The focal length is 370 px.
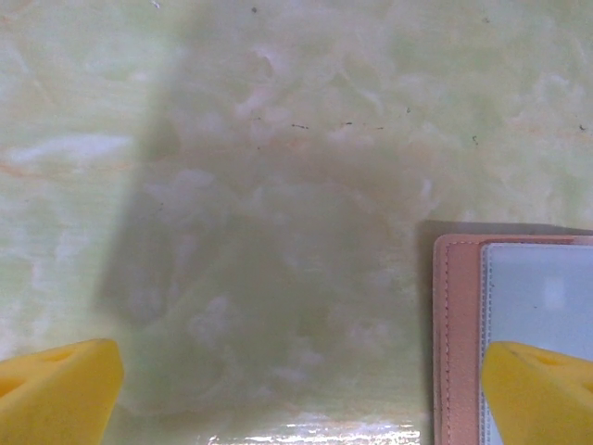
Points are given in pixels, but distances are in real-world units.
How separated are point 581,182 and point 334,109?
108 mm

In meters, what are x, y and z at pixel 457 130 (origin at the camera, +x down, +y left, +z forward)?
(-0.034, -0.059, 0.133)

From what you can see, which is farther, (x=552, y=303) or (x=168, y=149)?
(x=552, y=303)

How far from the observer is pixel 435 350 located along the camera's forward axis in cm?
12.4

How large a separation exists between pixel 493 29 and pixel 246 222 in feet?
0.40

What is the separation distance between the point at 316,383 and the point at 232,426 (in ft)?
0.09

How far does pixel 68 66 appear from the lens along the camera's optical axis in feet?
0.33

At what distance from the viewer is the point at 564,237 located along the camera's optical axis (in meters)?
0.14

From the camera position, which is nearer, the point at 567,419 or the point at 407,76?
the point at 567,419

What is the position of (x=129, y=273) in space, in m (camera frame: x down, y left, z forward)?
(0.014, 0.047, 0.102)

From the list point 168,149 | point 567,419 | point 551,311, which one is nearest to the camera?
point 567,419

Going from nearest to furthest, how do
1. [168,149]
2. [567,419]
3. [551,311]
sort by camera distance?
[567,419] → [168,149] → [551,311]

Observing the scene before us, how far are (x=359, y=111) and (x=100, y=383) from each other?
10.8 cm

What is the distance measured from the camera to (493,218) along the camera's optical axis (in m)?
0.14

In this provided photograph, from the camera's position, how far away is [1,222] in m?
0.10

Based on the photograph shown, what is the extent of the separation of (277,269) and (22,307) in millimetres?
69

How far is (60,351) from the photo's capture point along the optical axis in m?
0.08

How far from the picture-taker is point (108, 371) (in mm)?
88

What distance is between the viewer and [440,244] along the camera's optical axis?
12.5cm

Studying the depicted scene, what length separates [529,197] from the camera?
0.457 ft

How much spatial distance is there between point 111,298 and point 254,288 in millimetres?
40

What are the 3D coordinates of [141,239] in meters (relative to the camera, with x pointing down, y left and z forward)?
(0.005, 0.044, 0.104)

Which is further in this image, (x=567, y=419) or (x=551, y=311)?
(x=551, y=311)
